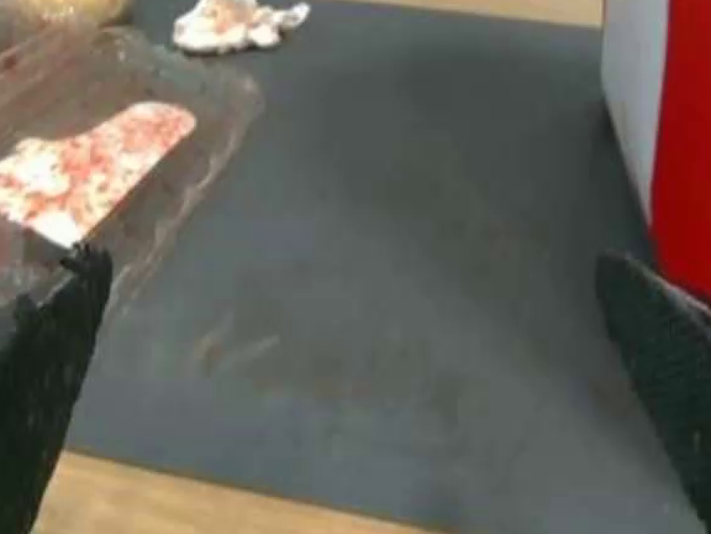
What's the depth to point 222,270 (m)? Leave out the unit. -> 0.243
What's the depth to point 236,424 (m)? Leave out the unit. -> 0.191
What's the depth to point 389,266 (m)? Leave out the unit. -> 0.254
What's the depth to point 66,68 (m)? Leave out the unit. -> 0.318
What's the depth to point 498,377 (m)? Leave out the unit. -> 0.216
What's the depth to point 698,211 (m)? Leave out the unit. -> 0.187
